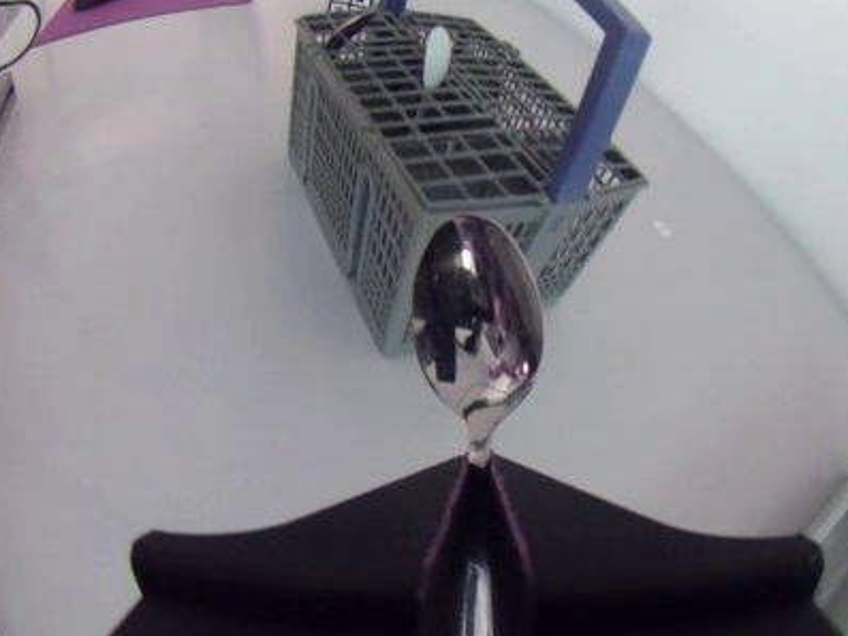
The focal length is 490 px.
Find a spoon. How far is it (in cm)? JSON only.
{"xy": [477, 301], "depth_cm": 9.0}
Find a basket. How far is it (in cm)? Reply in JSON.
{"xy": [415, 156], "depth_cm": 21.6}
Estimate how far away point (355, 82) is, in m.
0.24
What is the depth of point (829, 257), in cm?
53.8
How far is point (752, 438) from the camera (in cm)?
34.1
